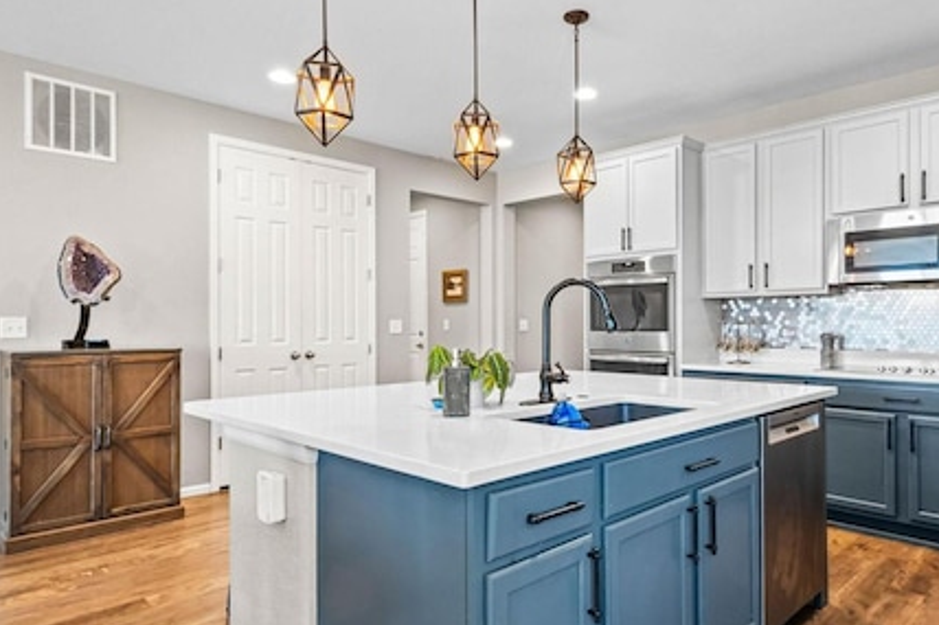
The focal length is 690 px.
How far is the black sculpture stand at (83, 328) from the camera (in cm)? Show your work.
Opposite edges: (62, 342), (109, 342)
Physical size ≈ 25.9 cm
Apparent size = 109 - 62 = 47 px
Depth = focal length · physical size / apparent size = 690 · 25.9 / 47 = 380.2 cm
